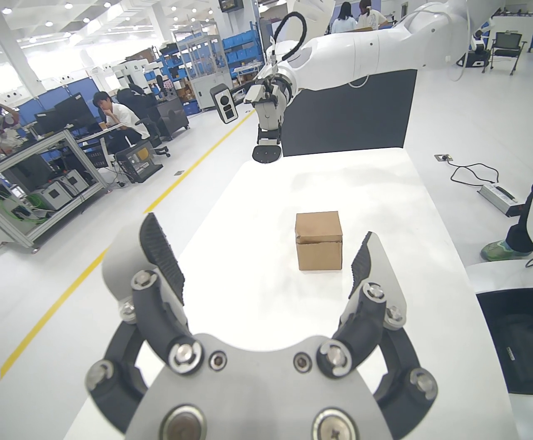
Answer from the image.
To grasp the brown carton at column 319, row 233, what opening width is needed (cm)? 7.7 cm.
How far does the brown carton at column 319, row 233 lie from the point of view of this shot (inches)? 13.4 in.
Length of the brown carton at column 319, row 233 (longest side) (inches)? 4.4 in.
